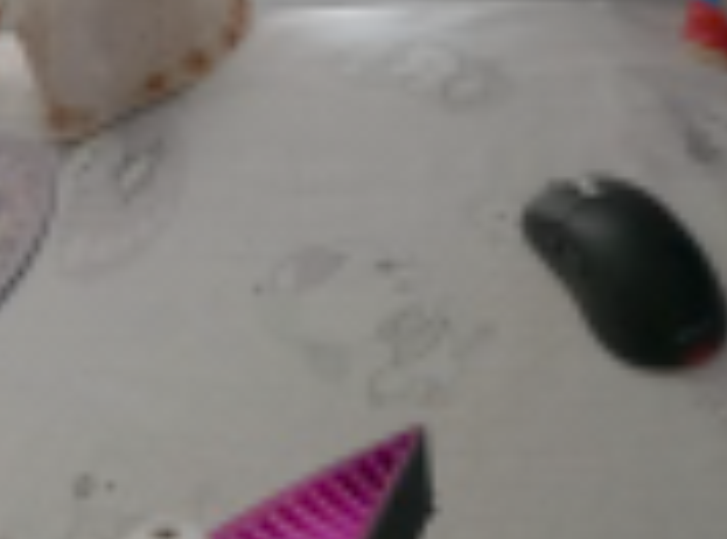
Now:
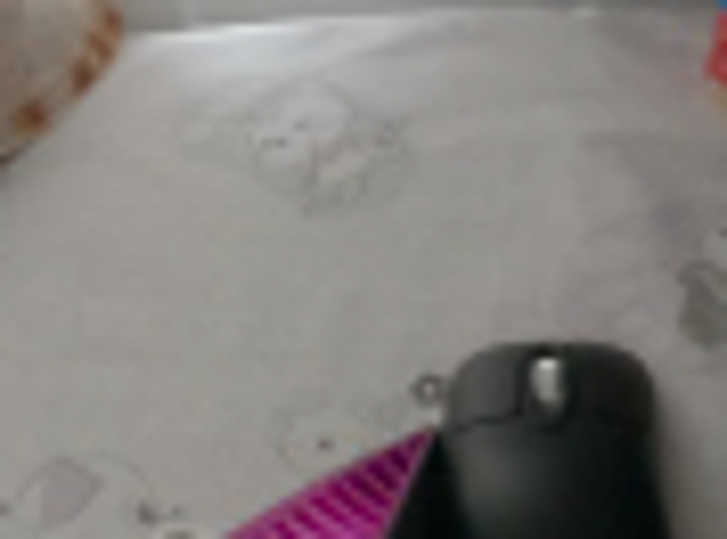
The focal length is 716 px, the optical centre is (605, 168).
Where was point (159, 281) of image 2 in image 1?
[357, 148]
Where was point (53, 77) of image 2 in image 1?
[211, 34]
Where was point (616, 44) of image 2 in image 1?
[623, 22]
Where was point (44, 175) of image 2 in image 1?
[224, 98]
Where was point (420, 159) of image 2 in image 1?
[517, 81]
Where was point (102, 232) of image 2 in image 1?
[296, 127]
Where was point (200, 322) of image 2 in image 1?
[397, 166]
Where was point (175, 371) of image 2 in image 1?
[388, 191]
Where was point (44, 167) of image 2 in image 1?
[221, 93]
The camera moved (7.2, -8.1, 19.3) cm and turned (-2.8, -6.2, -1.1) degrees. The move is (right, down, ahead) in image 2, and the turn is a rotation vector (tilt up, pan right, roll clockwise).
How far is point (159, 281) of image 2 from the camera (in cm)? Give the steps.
Match in image 1: (357, 148)
Lens distortion: too large to triangulate
Depth ≈ 24.3 cm
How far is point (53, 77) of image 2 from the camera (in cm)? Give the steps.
Match in image 1: (211, 34)
Lens distortion: too large to triangulate
Depth ≈ 32.0 cm
